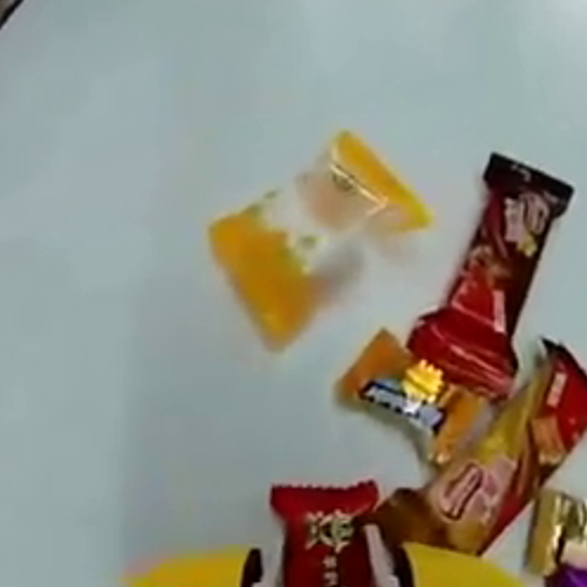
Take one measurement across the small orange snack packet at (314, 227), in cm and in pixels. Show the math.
Actual span ≈ 7.1 cm
Opposite edges: (237, 295), (386, 166)
Span in the image = √((386 - 237)² + (295 - 166)²) = 197 px
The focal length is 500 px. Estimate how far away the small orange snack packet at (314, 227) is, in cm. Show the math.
Depth = focal length × actual span / span in the image = 500 × 7.1 / 197 = 18.0 cm
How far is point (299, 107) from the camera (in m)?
0.225
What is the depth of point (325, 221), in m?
0.166
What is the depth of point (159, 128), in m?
0.224
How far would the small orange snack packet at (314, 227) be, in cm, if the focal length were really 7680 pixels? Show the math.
Depth = focal length × actual span / span in the image = 7680 × 7.1 / 197 = 276.8 cm
